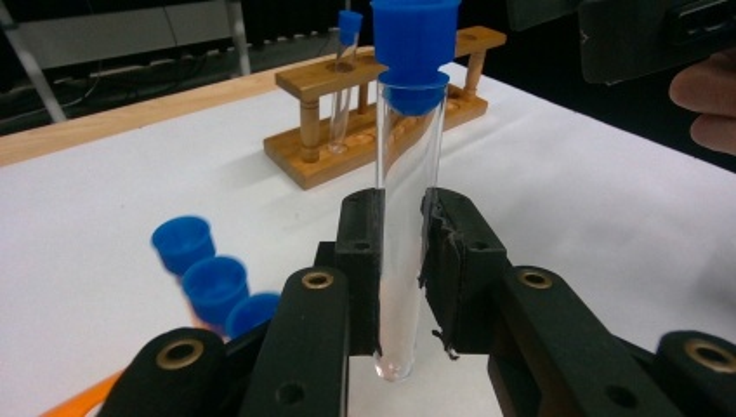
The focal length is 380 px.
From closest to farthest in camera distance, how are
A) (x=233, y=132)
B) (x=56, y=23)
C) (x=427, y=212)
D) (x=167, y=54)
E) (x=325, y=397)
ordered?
1. (x=325, y=397)
2. (x=427, y=212)
3. (x=233, y=132)
4. (x=56, y=23)
5. (x=167, y=54)

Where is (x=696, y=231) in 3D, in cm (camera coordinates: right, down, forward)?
(26.2, 1.8, 29.7)

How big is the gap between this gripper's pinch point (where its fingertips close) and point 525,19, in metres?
0.15

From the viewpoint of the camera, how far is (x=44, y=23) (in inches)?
49.62

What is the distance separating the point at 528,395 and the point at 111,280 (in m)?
0.25

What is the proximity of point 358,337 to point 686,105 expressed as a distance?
0.20 meters

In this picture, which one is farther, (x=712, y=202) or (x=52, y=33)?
(x=52, y=33)

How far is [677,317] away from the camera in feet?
0.77

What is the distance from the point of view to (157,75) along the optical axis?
6.155ft

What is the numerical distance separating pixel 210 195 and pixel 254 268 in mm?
86

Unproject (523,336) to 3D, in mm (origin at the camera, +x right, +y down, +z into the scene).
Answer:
(26, 21, 63)

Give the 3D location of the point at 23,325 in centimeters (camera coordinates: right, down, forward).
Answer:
(-18.9, 6.4, 20.6)

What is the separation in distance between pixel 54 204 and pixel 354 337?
0.992 feet

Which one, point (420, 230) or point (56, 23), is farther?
point (56, 23)

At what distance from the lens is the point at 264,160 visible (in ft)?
1.09

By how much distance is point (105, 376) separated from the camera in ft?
0.62

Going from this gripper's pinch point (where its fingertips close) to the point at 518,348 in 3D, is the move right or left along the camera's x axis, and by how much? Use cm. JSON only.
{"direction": "right", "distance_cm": 1.8}

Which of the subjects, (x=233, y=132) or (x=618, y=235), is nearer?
(x=618, y=235)

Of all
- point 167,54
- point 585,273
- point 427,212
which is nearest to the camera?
point 427,212

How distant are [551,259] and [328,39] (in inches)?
99.96

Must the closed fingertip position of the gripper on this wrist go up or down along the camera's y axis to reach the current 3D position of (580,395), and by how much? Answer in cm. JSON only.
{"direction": "down", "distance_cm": 1.6}

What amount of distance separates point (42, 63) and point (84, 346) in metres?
1.61

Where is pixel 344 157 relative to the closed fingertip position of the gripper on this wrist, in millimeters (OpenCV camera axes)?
(-29, -52, 207)

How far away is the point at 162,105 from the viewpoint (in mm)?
440

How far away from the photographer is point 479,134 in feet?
1.28

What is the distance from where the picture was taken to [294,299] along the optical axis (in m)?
0.07

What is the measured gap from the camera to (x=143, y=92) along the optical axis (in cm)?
172.9
